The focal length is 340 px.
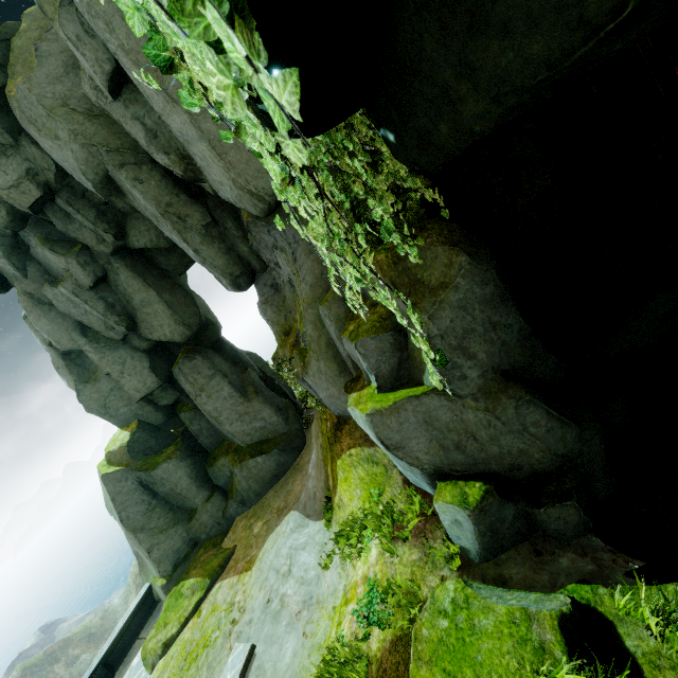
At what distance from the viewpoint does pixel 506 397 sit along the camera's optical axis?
16.6 feet

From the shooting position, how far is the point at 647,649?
11.7ft

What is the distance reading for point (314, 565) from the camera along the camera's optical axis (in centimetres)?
934

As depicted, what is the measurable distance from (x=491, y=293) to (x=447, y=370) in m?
1.28

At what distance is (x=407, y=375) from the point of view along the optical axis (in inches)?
236

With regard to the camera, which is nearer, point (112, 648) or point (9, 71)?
point (9, 71)

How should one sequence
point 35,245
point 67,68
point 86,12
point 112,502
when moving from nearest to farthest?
point 86,12 < point 67,68 < point 35,245 < point 112,502

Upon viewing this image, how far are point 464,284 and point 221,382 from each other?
12.8 m

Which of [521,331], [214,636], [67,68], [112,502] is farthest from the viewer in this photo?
[112,502]

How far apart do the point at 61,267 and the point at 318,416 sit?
37.6 ft

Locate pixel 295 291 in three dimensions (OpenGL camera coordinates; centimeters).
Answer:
(-130, 139, -1000)

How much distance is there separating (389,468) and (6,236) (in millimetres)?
17038

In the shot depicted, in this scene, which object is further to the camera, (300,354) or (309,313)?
(300,354)

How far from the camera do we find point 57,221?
39.9ft

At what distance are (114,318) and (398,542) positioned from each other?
43.9 ft

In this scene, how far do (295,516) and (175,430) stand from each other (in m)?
10.2

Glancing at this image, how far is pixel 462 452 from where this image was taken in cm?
557

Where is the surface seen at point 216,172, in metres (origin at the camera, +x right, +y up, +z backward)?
(-2.69, 3.67, -7.46)

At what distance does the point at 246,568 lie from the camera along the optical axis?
11.3 m

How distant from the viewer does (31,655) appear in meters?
46.0

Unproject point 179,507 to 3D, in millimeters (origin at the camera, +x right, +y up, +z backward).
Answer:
(-7260, -7695, -15438)

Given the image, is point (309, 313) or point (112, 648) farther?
point (112, 648)

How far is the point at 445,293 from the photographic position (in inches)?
192
